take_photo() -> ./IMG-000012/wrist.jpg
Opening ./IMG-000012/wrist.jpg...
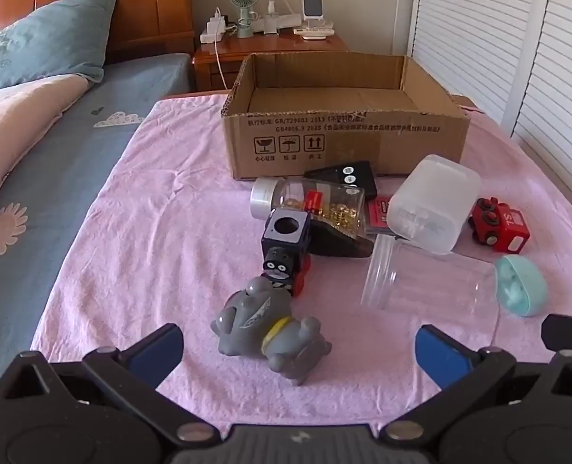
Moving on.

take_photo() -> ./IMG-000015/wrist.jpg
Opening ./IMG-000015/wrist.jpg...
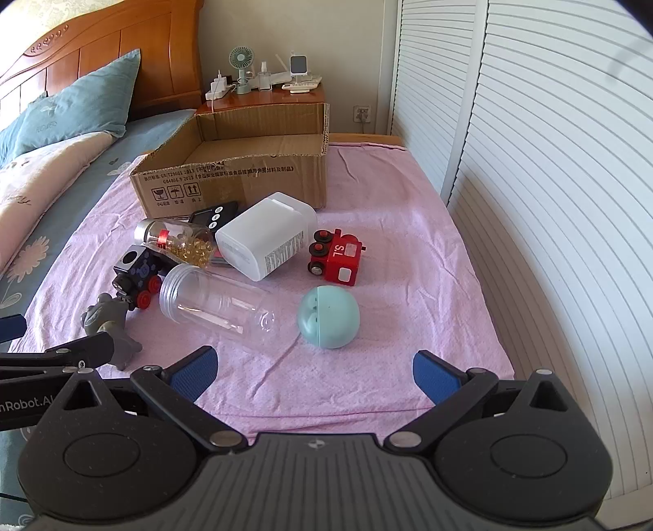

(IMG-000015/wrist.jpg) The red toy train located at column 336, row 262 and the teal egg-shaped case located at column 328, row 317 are 57 millimetres apart.
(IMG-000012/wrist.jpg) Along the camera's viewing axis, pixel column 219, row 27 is 1036 millimetres out.
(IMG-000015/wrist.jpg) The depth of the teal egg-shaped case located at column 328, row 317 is 242 millimetres.
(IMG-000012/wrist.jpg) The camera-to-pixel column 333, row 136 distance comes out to 334 millimetres.
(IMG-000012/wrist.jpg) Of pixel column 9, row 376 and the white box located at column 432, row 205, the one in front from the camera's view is pixel column 9, row 376.
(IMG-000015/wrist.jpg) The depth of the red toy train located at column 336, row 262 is 275 millimetres.
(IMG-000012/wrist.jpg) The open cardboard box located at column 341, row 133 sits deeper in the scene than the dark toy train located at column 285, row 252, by 94 millimetres.
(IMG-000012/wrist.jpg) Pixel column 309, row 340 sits 192 millimetres from the camera.
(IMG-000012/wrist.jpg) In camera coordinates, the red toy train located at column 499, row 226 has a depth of 279 millimetres.
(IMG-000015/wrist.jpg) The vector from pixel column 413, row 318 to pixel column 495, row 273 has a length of 395 millimetres.
